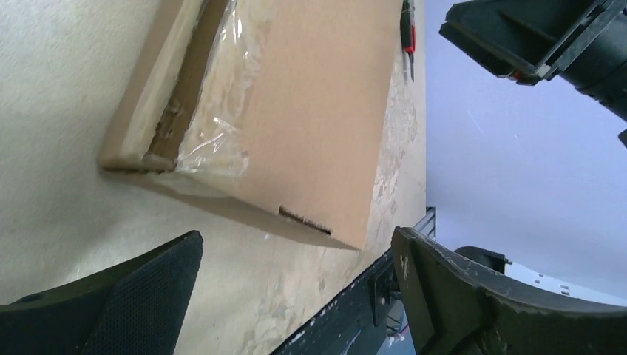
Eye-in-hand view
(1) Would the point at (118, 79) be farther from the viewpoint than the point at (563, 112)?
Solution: no
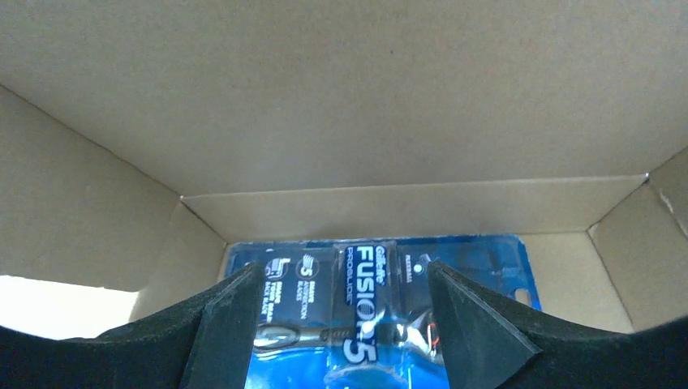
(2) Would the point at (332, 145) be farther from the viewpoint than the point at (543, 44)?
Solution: yes
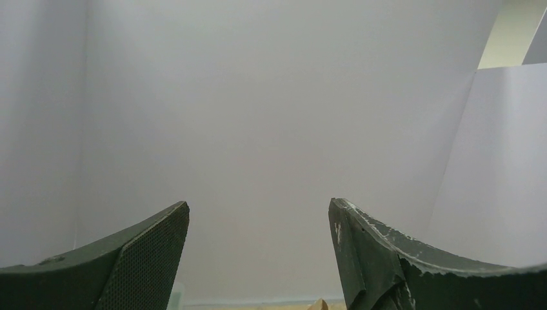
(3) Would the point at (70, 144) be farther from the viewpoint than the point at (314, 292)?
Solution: no
